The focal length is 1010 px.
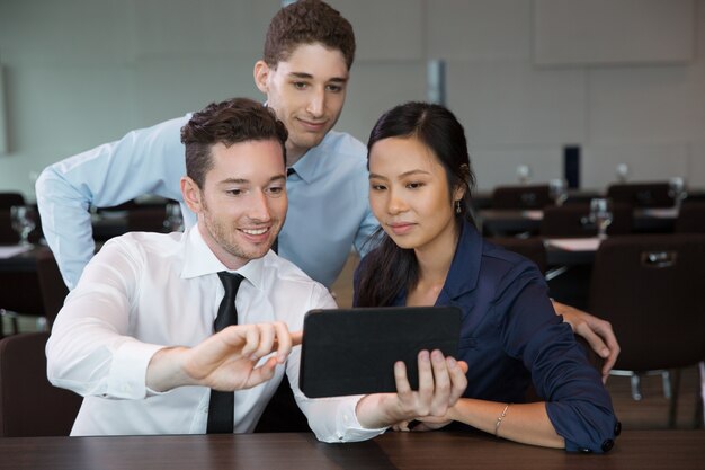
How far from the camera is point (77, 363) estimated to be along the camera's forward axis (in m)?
1.71

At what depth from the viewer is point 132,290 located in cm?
209

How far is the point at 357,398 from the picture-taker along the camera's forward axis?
180 cm

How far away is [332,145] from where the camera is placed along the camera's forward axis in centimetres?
286

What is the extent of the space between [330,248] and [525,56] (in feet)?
22.1

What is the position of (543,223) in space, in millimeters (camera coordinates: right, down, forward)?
(908, -54, 4812)

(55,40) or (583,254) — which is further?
(55,40)

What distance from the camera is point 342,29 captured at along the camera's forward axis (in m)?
2.55

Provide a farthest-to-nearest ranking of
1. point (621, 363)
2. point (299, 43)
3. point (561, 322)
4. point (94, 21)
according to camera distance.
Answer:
point (94, 21), point (621, 363), point (299, 43), point (561, 322)

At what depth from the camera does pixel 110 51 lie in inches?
353

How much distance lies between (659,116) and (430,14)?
2.32 m

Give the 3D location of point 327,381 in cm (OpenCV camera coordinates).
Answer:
(-4, 22, 152)

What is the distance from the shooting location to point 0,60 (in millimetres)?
8977

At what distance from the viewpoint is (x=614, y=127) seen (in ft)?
30.5

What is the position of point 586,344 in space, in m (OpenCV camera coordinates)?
(0.50, 0.23, 2.16)

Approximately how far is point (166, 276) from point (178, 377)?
1.78 feet

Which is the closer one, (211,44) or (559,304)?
(559,304)

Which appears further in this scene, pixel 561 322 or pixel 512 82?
pixel 512 82

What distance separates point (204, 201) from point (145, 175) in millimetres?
718

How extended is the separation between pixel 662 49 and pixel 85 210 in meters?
7.47

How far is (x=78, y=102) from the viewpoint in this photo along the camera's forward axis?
29.6 ft

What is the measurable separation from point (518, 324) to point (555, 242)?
239 cm

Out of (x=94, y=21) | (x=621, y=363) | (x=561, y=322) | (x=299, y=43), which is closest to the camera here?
(x=561, y=322)
